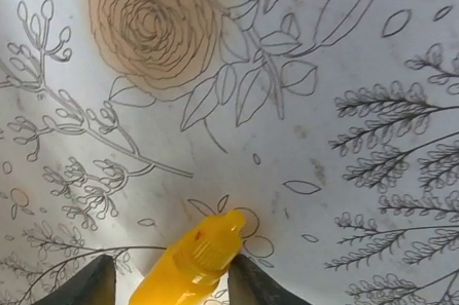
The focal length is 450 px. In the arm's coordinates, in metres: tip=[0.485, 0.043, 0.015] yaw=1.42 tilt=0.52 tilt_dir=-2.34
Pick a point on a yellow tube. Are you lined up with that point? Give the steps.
Yellow tube: at (180, 282)
Spot straight below the gripper: (171, 265)
Gap right in the picture ≈ 0.007 m
Gap up in the picture ≈ 0.000 m
Picture right, in the arm's axes = (cos(yaw), sin(yaw)) = (cos(1.42), sin(1.42)) = (0.150, 0.989)
Picture up, in the arm's axes = (-sin(yaw), cos(yaw)) = (-0.989, 0.150)
Move = gap right · picture right + gap up · picture up = 0.007 · (0.150, 0.989) + 0.000 · (-0.989, 0.150) = (0.001, 0.007) m
Target = tip + move = (0.485, 0.043) + (0.001, 0.007) = (0.486, 0.050) m
Distance to move = √(0.001² + 0.007²) = 0.007 m
Lined up (within 0.02 m)? 0.007 < 0.02, so yes
